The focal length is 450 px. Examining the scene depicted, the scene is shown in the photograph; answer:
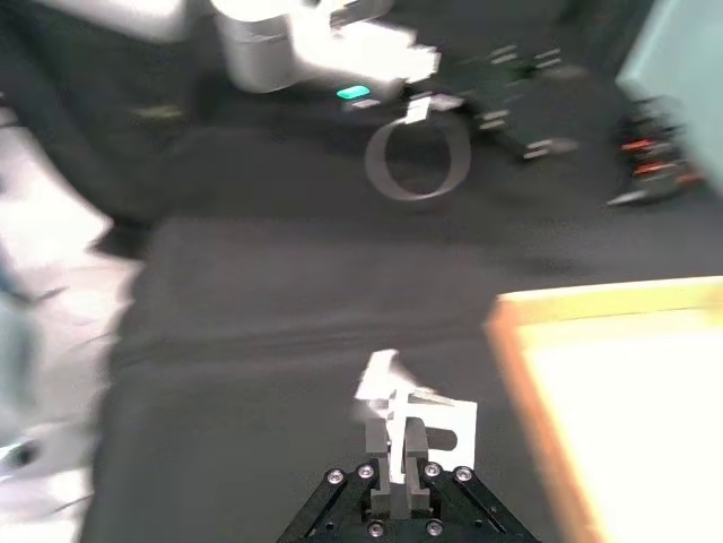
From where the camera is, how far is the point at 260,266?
0.372 metres

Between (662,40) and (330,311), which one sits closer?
(330,311)

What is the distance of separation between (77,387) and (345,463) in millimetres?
981

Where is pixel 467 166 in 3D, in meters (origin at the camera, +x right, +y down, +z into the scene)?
(0.114, -0.113, 0.477)

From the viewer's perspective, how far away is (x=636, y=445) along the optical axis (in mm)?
304

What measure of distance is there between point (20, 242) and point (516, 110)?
140.7 cm

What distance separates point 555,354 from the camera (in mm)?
342

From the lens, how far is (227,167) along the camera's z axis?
0.442 metres

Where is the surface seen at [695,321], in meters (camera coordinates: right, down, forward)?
(0.284, 0.042, 0.374)

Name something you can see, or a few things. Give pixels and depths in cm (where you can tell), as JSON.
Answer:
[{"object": "angle iron", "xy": [415, 415]}, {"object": "box", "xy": [530, 379], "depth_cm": 29.3}]

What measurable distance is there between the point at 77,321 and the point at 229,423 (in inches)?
40.74

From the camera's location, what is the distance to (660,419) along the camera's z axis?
317 mm

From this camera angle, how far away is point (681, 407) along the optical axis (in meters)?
0.324

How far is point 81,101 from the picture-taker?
0.955 metres

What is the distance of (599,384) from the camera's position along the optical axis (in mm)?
330

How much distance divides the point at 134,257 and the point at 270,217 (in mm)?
1005

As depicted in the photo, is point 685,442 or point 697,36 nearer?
point 685,442

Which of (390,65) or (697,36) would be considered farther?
(697,36)
